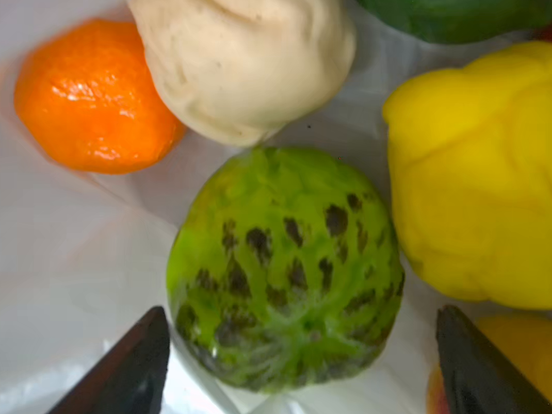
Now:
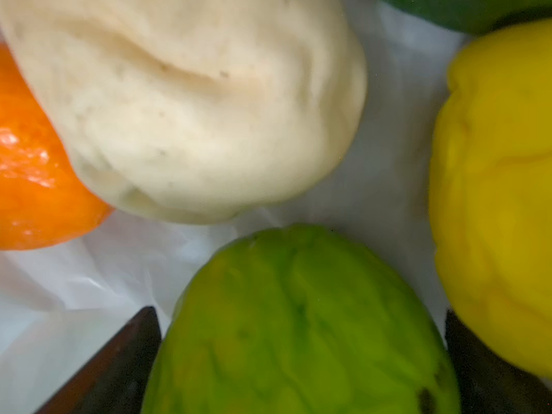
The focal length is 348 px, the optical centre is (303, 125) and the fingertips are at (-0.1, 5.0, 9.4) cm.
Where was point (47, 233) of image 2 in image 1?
[123, 158]
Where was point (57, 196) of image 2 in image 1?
[135, 126]
